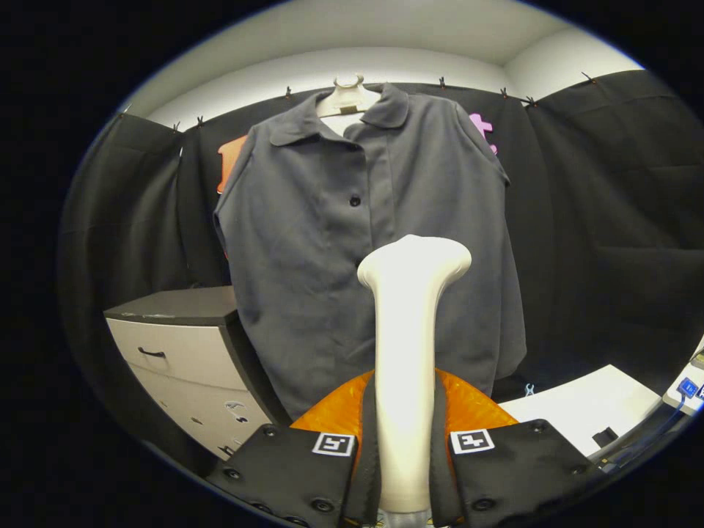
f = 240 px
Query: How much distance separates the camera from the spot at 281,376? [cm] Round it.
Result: 36cm.
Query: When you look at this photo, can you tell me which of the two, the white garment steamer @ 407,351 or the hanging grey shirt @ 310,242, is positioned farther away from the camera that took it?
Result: The hanging grey shirt.
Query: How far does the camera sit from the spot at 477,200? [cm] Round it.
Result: 28cm.
